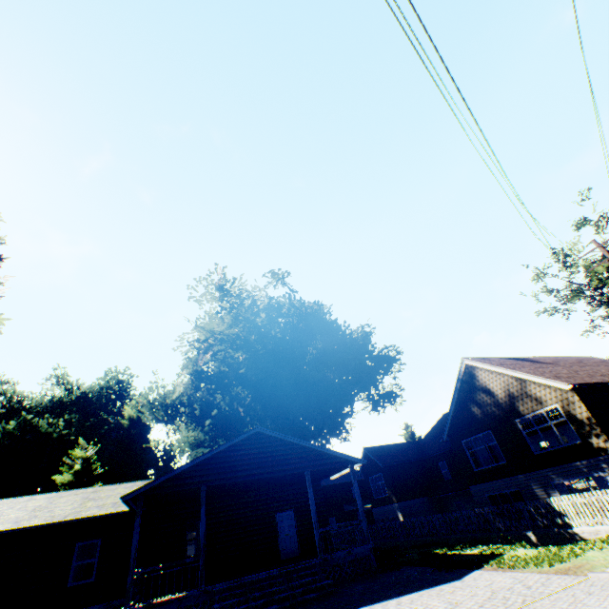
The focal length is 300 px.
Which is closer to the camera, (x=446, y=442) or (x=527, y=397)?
(x=527, y=397)

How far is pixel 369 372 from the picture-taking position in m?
40.8

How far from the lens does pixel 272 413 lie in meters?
30.1

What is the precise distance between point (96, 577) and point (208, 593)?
22.6ft

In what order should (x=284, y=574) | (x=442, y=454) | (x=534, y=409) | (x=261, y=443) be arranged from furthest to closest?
(x=442, y=454)
(x=534, y=409)
(x=261, y=443)
(x=284, y=574)

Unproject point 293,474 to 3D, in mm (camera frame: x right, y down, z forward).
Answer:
(-556, 8624, 15461)

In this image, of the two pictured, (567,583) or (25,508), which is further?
(25,508)

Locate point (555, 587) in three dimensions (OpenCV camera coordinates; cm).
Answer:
(623, 704, 757)

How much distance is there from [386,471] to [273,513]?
1750cm

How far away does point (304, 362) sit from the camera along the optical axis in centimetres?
3522

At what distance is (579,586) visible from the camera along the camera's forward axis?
23.8ft

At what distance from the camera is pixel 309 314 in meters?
39.4

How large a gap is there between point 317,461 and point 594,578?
1056 centimetres

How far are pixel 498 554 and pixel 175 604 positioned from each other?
12.8 m

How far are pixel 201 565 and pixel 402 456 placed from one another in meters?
26.4

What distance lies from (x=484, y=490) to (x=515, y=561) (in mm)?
12582

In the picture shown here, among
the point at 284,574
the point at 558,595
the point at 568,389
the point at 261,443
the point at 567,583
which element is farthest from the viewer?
the point at 568,389

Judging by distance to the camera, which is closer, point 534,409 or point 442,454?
point 534,409

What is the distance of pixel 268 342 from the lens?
36.0m

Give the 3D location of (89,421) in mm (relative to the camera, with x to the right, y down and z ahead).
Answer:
(-37106, 20157, 52656)

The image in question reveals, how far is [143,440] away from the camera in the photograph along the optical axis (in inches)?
2067

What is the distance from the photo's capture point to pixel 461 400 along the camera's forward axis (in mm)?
23328

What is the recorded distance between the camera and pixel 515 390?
1961 cm
